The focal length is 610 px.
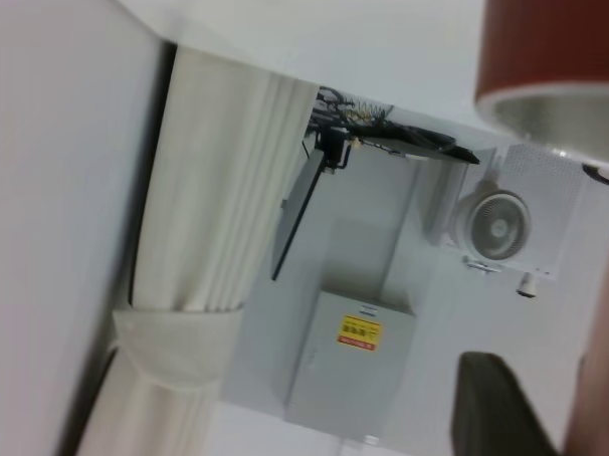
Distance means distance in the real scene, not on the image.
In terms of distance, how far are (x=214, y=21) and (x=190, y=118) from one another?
23.3 centimetres

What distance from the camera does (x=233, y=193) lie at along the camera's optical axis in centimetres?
81.1

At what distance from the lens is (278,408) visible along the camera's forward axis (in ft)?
12.553

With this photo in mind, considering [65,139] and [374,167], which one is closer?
[65,139]

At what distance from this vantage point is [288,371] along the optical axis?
381.0 cm

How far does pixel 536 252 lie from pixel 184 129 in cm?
269.1

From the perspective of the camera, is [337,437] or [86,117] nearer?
[86,117]

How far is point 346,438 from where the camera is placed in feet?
12.362

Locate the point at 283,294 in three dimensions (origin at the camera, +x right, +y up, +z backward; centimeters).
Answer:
(-12.8, -41.6, -379.1)

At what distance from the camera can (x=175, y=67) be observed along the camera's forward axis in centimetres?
78.4

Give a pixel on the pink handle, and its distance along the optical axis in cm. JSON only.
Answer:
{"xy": [594, 415], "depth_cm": 12.5}

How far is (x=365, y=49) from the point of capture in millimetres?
503

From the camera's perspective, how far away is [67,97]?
1.899 ft

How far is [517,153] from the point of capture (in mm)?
3119

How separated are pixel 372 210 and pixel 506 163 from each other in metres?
0.875

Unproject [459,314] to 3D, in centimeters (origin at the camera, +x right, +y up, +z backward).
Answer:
(90.6, -50.9, -360.3)

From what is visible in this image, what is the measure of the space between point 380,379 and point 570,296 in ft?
3.875

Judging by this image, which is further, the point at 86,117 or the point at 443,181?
the point at 443,181
